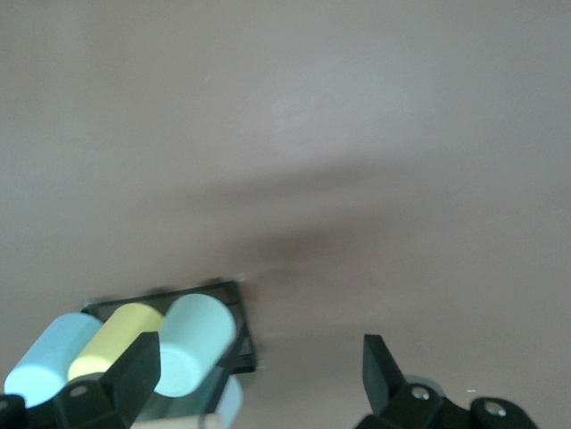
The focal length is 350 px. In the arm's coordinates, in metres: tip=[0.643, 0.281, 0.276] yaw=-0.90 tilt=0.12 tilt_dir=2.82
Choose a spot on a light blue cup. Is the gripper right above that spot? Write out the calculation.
Light blue cup: at (38, 375)
Where the gripper would land: (299, 222)
Error right in the image ≈ -0.241 m
Error up in the image ≈ -0.117 m
Image right, in the arm's axes = (cos(yaw), sin(yaw)) = (cos(-0.90), sin(-0.90)) = (0.622, -0.783)
Image up, in the arm's axes = (-sin(yaw), cos(yaw)) = (0.783, 0.622)
Move = error right · image right + error up · image up = -0.241 · (0.622, -0.783) + (-0.117) · (0.783, 0.622) = (-0.242, 0.116) m
Goal = tip + move = (0.643, 0.281) + (-0.242, 0.116) = (0.401, 0.397) m
Length of the move = √((-0.242)² + 0.116²) = 0.268 m
Lined up (within 0.02 m)? 0.268 ≥ 0.02, so no
